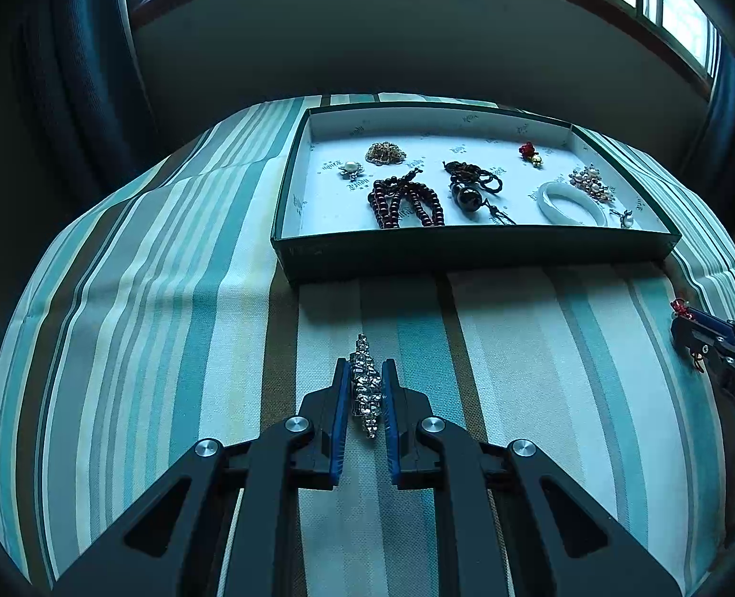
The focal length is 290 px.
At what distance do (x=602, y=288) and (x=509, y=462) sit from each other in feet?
0.53

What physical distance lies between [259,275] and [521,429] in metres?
0.17

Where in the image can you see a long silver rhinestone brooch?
[367, 387]

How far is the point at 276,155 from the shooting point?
0.29 m

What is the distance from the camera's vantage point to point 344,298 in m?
0.16

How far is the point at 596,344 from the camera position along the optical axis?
13.2 centimetres

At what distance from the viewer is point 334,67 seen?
1.804 ft

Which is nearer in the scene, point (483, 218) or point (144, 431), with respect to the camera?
point (144, 431)

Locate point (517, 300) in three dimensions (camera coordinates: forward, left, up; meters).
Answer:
(0.152, -0.086, -0.001)

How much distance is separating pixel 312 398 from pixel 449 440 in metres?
0.05

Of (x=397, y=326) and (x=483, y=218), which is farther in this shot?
(x=483, y=218)

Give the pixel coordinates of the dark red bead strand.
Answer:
(393, 208)

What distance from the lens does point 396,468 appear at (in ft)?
0.22

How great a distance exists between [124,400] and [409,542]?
167 millimetres

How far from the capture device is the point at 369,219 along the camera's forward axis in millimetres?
192

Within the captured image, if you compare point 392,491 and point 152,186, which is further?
point 152,186

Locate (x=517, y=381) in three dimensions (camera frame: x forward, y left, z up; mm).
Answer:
(125, -73, -40)

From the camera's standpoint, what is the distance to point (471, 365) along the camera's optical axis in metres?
0.13

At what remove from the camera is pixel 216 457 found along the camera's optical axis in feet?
0.20
